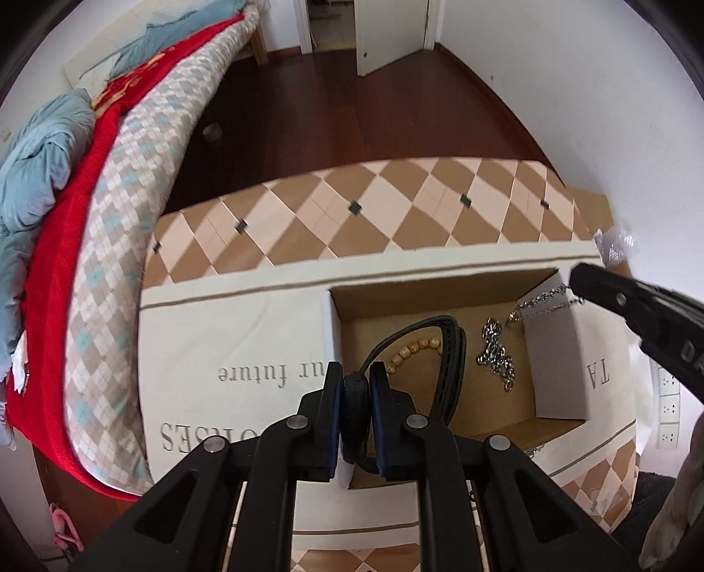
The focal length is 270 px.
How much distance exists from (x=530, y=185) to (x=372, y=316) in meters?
0.270

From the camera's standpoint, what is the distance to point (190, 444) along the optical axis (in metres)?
0.192

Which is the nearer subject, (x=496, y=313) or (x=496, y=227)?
(x=496, y=313)

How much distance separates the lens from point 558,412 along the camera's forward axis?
0.158 meters

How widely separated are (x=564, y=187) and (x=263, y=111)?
49.44 inches

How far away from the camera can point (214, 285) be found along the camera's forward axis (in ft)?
0.787

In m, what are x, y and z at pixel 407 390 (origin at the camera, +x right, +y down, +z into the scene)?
(0.042, 0.073, 0.205)

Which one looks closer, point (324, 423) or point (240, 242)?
point (324, 423)

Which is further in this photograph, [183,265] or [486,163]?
[486,163]

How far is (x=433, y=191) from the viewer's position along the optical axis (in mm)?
266

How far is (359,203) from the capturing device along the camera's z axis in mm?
262

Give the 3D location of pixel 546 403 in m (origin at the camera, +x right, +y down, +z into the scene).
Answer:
(0.165, 0.090, 0.177)

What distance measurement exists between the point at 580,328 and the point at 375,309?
160mm

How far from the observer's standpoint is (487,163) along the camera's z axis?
0.923 feet

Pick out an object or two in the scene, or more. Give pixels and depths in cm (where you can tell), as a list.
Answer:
- open cardboard box (555, 365): 16.8 cm
- thin silver chain (544, 299)
- wooden bead bracelet (416, 350)
- black strap (453, 365): 11.2 cm
- cloth-covered table (247, 335): 22.4 cm

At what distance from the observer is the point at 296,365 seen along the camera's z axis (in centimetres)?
21.5

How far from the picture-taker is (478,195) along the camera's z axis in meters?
0.264

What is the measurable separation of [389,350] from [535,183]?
0.955 ft
